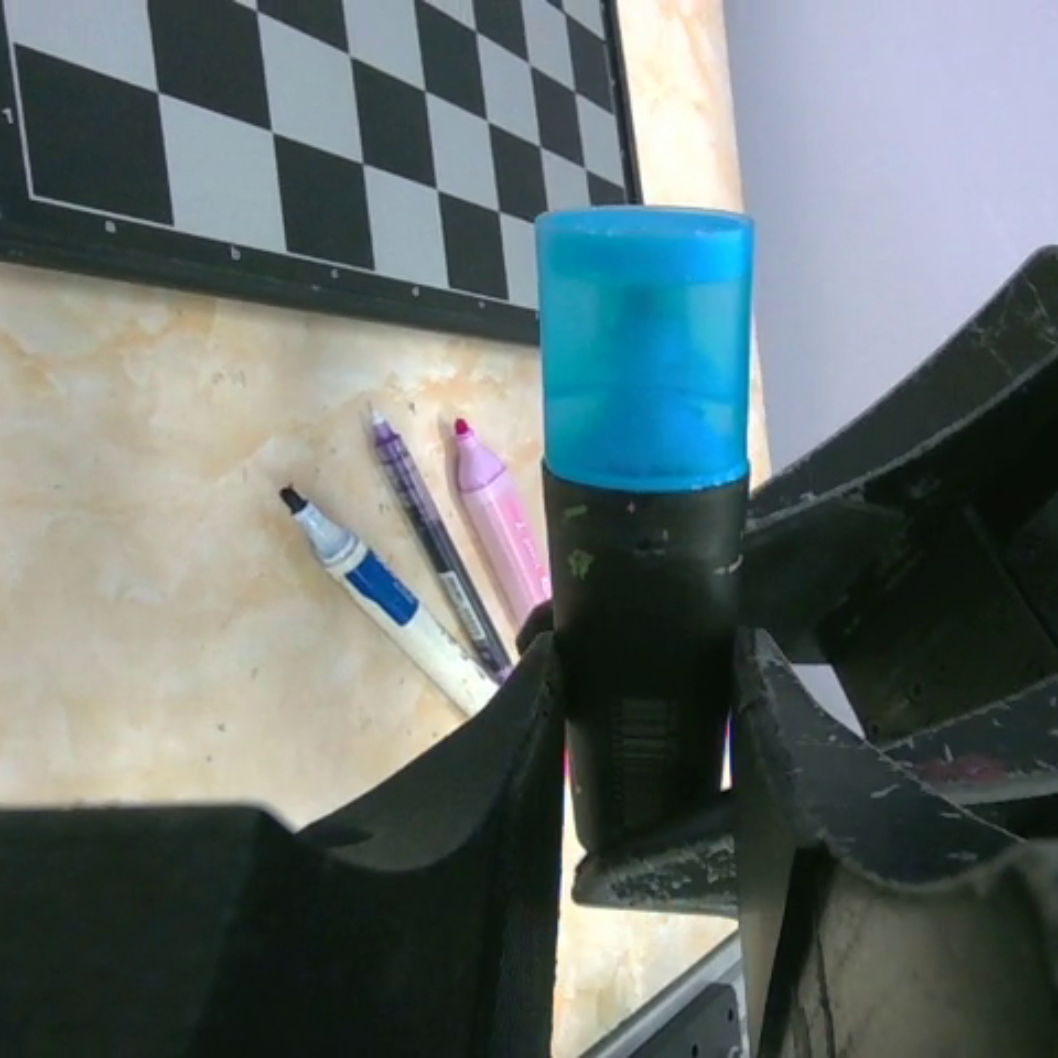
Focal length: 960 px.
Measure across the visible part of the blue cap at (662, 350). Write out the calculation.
Real span ≈ 2.6 cm
Endpoints: (541, 350), (748, 350)
Span in the image = 748 − 541 = 207 px
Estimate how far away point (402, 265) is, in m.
0.318
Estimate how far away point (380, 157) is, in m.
0.313
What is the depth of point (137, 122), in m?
0.238
